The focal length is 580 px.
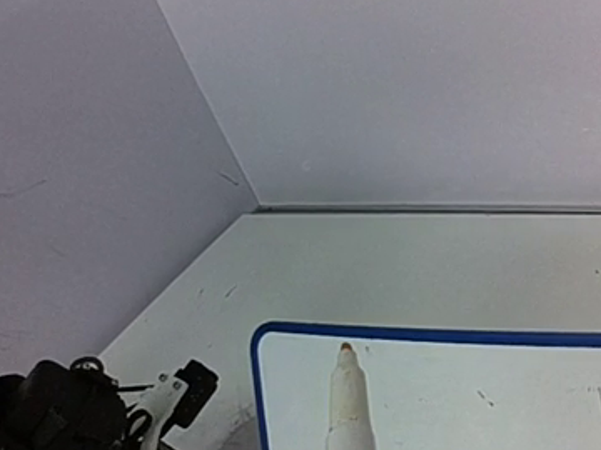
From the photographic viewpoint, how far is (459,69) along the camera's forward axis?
0.654 meters

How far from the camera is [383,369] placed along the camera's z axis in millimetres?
288

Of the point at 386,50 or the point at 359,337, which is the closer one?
the point at 359,337

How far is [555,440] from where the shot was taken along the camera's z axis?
8.96 inches

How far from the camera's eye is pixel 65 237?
82.8 centimetres

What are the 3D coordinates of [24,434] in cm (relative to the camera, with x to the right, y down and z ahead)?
(-18.7, 13.8, 33.8)

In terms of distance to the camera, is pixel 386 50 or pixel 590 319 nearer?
pixel 590 319

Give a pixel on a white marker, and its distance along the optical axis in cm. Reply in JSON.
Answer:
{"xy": [351, 444], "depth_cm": 10.2}

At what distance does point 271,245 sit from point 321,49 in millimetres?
303

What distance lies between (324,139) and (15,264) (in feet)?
1.644

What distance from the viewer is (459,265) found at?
633 mm

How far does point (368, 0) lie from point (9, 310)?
65.1 cm

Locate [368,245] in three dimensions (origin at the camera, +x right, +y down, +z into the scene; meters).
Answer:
(0.089, 0.027, 0.754)

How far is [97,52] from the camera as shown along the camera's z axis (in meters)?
0.850

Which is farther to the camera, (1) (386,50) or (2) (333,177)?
(2) (333,177)

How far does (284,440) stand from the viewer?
0.337 m

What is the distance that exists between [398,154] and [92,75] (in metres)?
0.487

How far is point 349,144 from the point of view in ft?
2.793
